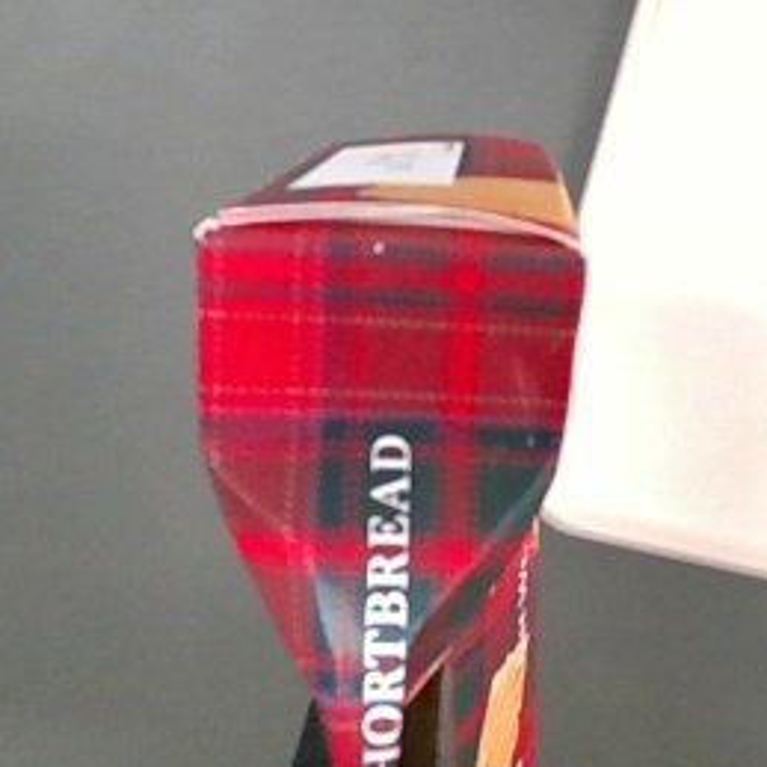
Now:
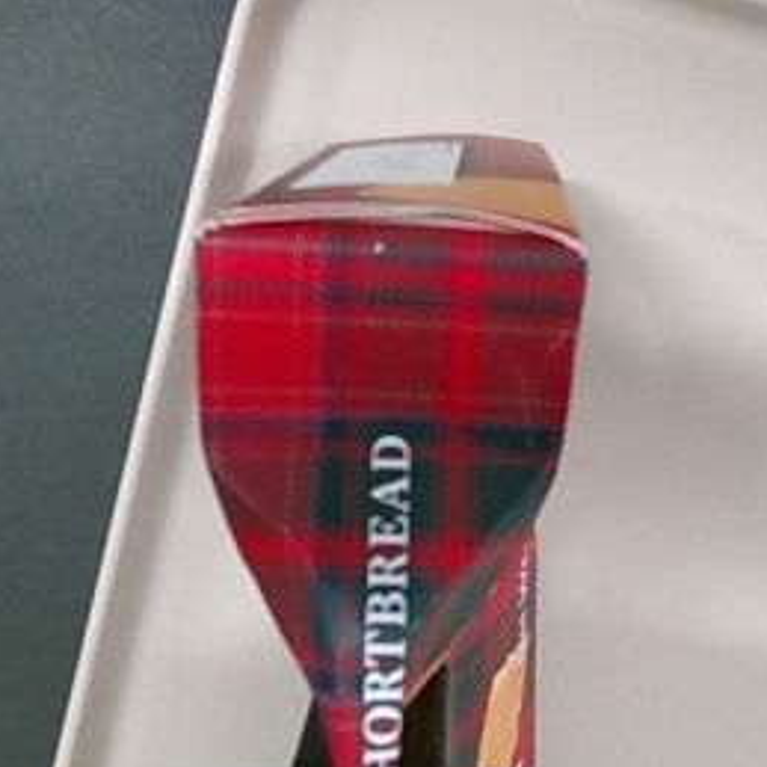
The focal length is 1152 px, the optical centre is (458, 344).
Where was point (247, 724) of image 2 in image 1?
[642, 316]
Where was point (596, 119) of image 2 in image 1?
out of view
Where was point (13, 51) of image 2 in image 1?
out of view
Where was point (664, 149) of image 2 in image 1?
out of view
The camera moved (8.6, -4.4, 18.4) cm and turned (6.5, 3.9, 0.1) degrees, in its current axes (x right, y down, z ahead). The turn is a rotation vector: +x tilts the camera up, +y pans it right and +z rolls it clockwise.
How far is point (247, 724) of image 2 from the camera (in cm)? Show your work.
In image 1: (642, 316)
Lens distortion: small
Without the rotation = (642, 316) rotated by (-6.5, -3.9, -0.1) degrees = (563, 446)
Parallax in x = 563 - 247 = 316 px
Pixels from centre = 563 - 458 = 105 px
Depth = (focal length * move right - pixels from centre * move ahead) / parallax = (1152 * 8.6 - 105 * 18.4) / 316 = (9907.2 - 1932) / 316 = 7975.2 / 316 = 25.2 cm
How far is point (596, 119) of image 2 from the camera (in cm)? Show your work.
In image 1: out of view, so can't triangulate
Depth ~ 24.0 cm
